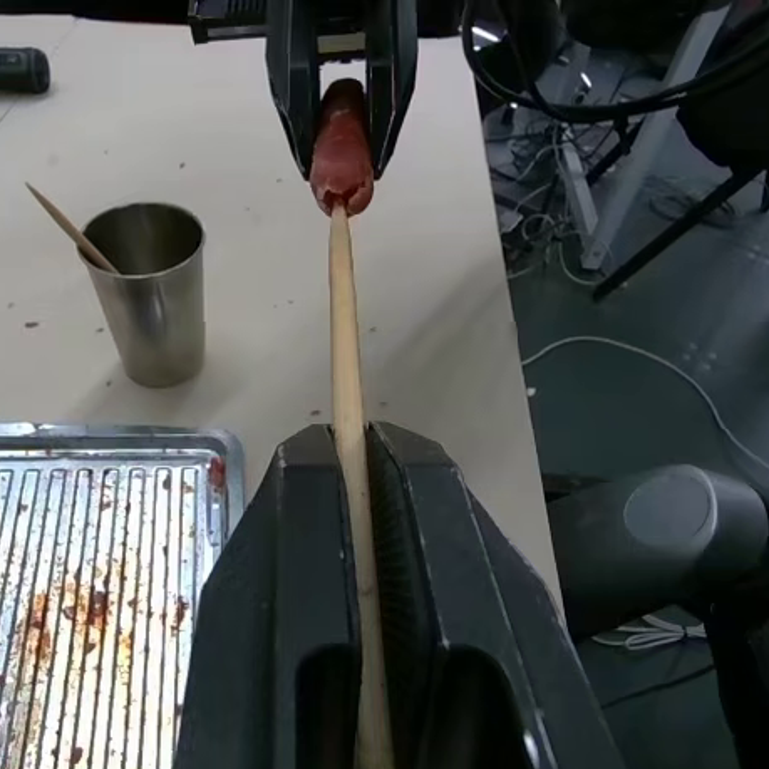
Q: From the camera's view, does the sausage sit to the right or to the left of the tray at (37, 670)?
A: right
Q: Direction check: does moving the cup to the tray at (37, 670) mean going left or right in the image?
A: left
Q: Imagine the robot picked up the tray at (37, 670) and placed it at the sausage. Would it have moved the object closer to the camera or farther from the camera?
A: closer
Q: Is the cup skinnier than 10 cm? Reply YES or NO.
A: YES
